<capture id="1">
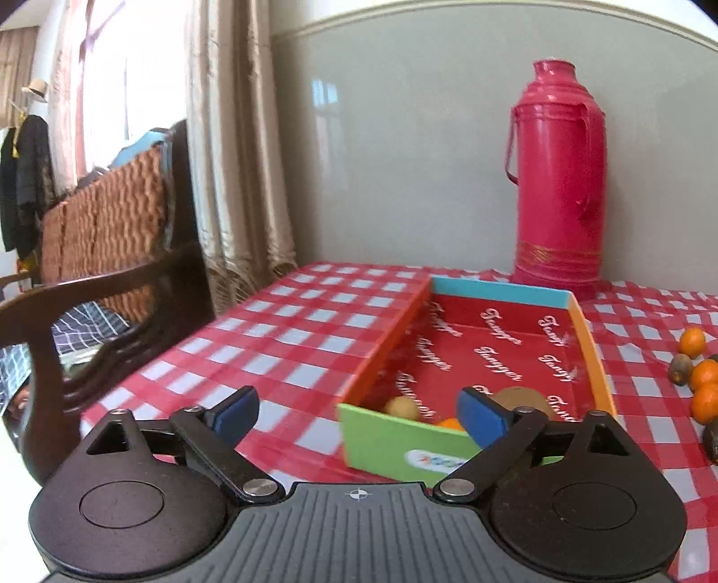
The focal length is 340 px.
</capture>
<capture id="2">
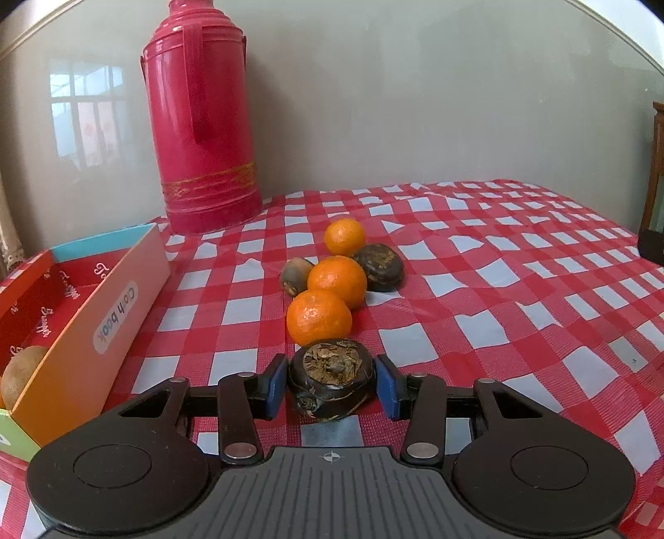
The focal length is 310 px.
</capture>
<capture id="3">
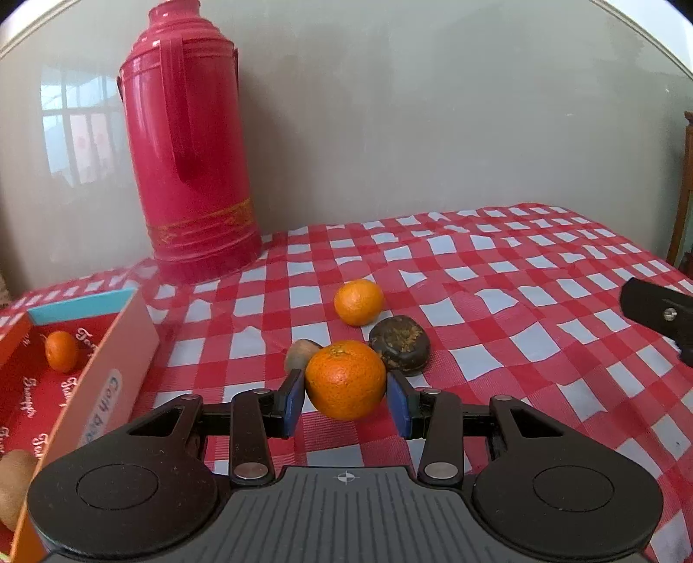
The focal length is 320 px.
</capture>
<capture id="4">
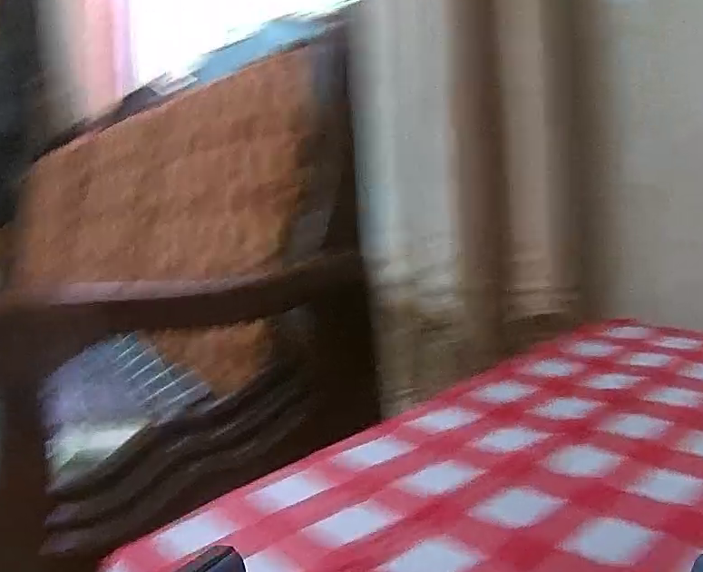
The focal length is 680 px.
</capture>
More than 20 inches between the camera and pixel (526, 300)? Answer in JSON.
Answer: {"answer": true}
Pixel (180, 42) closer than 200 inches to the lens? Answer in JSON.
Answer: {"answer": true}
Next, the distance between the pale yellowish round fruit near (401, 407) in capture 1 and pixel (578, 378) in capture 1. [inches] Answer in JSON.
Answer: {"answer_in": 6.4}
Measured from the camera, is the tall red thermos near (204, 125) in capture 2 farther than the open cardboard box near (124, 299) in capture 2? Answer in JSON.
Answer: {"answer": true}
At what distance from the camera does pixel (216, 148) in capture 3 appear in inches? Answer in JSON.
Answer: {"answer_in": 12.0}
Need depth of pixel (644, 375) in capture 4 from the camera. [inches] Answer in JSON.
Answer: {"answer_in": 19.1}
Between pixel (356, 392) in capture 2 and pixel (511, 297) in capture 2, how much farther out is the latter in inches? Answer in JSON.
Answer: {"answer_in": 3.5}
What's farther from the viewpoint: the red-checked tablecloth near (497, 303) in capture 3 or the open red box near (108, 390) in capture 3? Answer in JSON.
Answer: {"answer": "red-checked tablecloth"}
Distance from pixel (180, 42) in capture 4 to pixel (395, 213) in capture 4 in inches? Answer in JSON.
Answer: {"answer_in": 43.9}
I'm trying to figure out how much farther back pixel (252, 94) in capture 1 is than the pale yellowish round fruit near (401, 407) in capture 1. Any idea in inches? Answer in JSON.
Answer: {"answer_in": 13.1}
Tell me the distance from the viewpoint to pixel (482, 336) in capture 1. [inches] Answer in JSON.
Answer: {"answer_in": 14.1}
